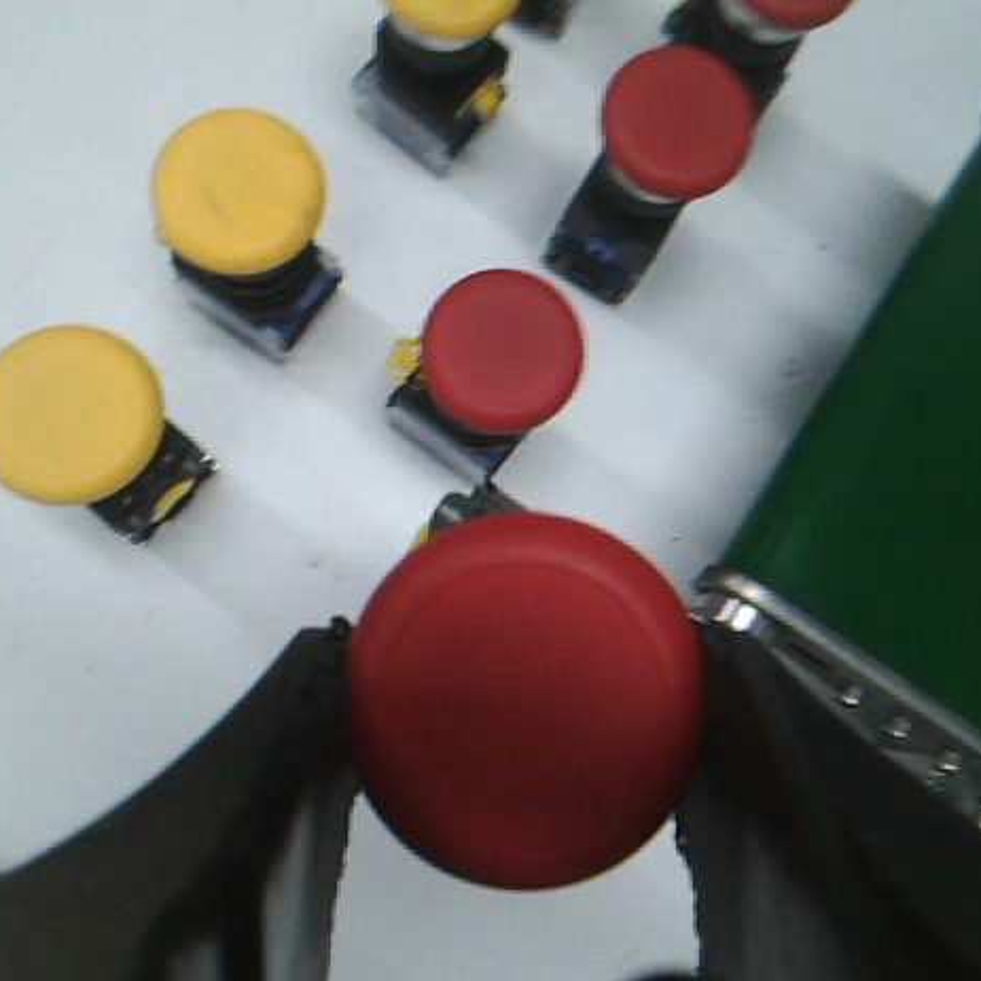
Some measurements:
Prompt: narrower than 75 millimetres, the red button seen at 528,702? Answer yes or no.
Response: Yes

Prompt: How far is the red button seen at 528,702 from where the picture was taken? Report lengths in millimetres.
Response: 111

